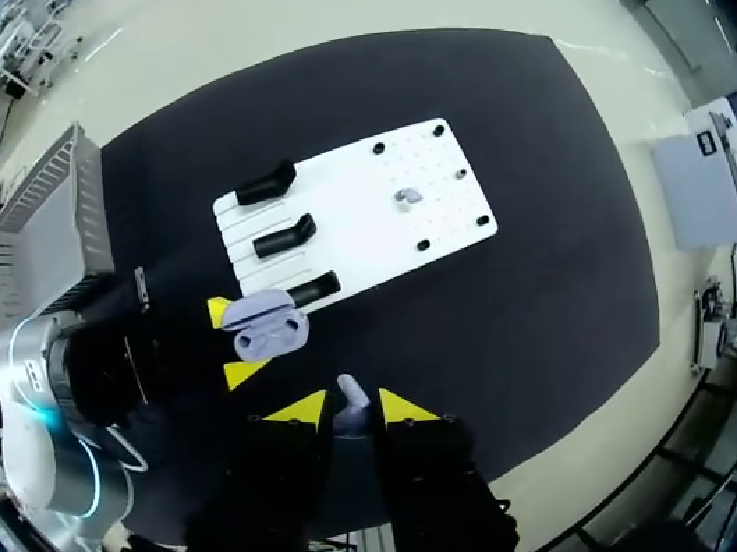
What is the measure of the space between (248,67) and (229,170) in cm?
17.1

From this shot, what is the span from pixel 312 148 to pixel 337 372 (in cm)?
25.3

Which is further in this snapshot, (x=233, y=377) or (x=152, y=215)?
(x=152, y=215)

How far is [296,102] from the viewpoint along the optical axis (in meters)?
0.32

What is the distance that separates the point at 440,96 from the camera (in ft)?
1.08

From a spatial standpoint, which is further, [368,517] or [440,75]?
[440,75]

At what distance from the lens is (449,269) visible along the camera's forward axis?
320 mm

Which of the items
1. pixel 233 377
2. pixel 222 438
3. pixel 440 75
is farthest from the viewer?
pixel 440 75

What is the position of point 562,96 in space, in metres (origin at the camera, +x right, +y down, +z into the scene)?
(0.328, -0.307, 0.349)

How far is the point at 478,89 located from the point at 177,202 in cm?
42.5

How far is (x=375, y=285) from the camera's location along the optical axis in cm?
30.8

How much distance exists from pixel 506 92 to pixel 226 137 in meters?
0.39

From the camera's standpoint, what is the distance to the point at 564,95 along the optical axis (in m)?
0.35

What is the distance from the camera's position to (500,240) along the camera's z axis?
1.076 ft

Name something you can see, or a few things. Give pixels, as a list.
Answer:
- earbud [351,402]

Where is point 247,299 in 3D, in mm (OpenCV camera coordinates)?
(-71, 13, 162)

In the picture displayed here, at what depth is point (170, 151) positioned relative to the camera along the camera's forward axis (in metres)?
0.30

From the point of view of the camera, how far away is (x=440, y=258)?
32.0 centimetres
